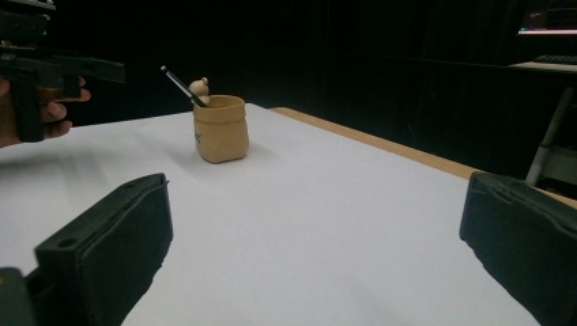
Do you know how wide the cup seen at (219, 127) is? I'd put it at 68 mm.
